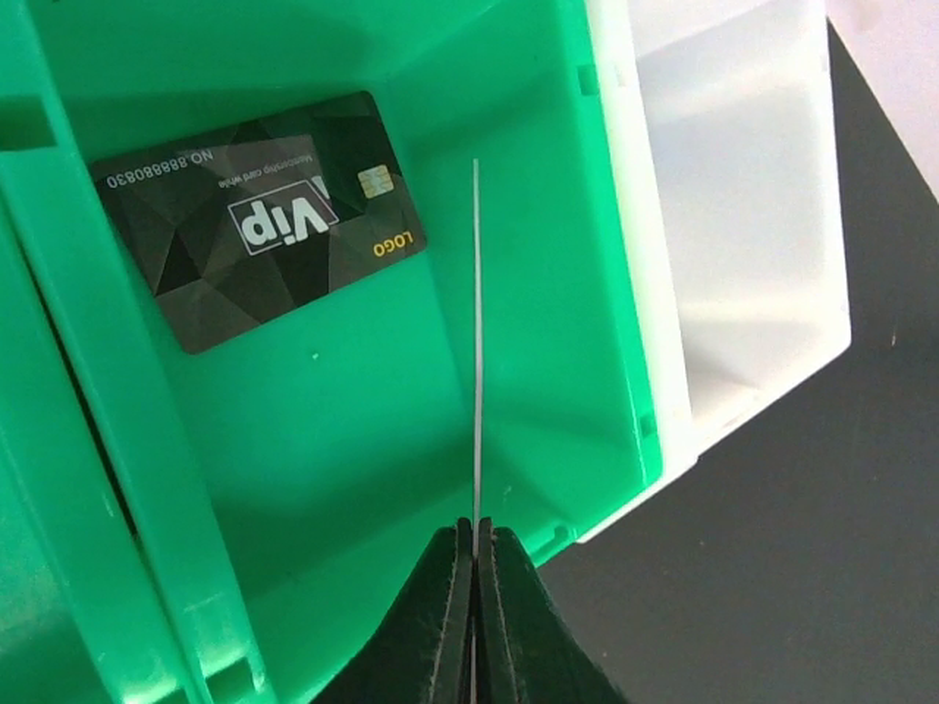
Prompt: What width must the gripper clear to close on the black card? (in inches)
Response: 2.1 inches.

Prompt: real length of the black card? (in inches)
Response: 3.3 inches.

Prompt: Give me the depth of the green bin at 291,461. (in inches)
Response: 7.0 inches.

